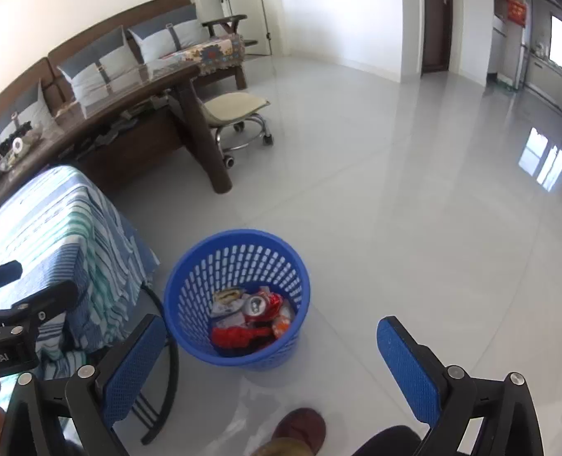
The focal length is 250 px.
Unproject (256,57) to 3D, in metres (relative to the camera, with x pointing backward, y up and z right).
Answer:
(-2.506, 2.023, -0.254)

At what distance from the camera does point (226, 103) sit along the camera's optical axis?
101.3cm

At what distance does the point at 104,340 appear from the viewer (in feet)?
1.067

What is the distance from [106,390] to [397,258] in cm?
76.6

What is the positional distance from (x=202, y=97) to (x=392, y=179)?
5.036 ft

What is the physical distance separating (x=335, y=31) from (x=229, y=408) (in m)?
2.618

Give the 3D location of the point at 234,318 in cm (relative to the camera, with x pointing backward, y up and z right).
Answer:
(-56.0, -21.1, -10.8)

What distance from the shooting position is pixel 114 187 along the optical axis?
0.932 metres

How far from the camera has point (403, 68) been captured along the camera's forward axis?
1.553 m

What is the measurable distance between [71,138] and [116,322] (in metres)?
0.509

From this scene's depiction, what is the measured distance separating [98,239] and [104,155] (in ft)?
2.361

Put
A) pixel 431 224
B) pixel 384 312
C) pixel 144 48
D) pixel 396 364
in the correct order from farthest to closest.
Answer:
pixel 144 48, pixel 431 224, pixel 384 312, pixel 396 364

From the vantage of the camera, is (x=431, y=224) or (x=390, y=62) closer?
(x=431, y=224)

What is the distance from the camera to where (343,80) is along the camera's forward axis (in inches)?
66.33

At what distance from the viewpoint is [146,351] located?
88mm

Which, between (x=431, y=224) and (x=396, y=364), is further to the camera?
(x=431, y=224)

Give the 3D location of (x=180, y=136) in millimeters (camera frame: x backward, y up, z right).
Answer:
(-1006, 407, -435)

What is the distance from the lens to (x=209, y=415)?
0.475 meters

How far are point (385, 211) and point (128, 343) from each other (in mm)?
859

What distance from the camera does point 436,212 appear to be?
799mm

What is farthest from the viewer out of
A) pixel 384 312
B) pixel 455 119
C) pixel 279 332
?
pixel 455 119

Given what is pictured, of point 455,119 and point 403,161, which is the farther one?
point 455,119

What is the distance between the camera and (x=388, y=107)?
52.99 inches
